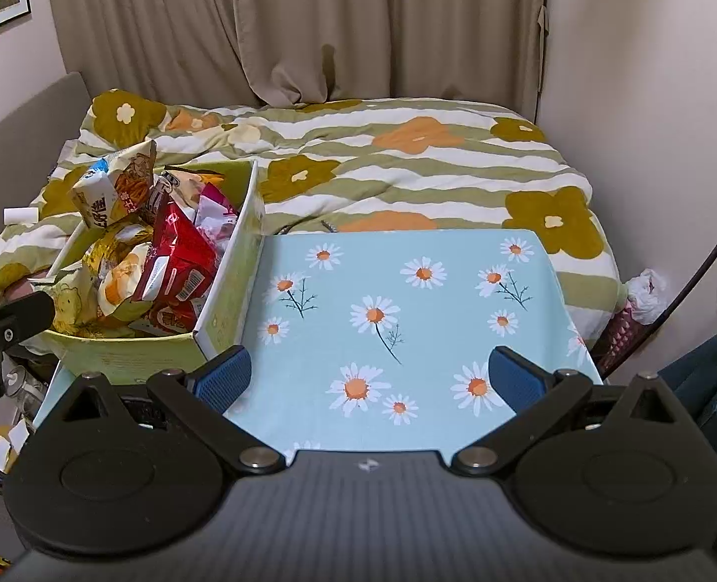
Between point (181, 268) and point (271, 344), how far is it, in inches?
6 in
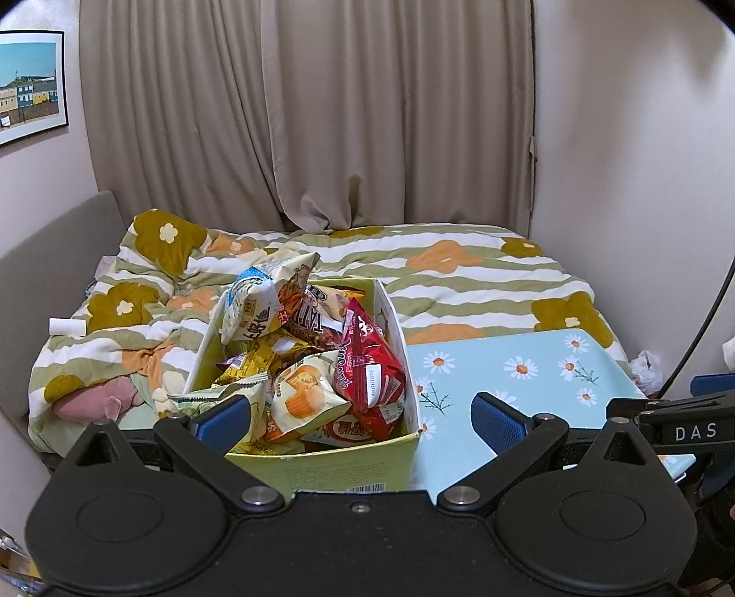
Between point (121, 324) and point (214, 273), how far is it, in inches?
16 in
